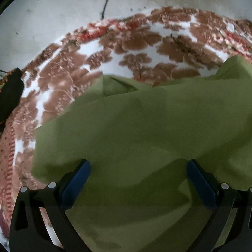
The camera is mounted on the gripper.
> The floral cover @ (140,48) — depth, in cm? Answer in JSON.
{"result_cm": 30.3}
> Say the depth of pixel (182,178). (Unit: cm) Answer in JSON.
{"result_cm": 9.9}
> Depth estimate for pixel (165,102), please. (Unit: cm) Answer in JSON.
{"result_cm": 12.4}
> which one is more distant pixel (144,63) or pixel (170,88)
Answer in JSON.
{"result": "pixel (144,63)"}
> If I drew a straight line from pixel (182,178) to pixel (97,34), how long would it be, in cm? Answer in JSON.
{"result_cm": 50.4}
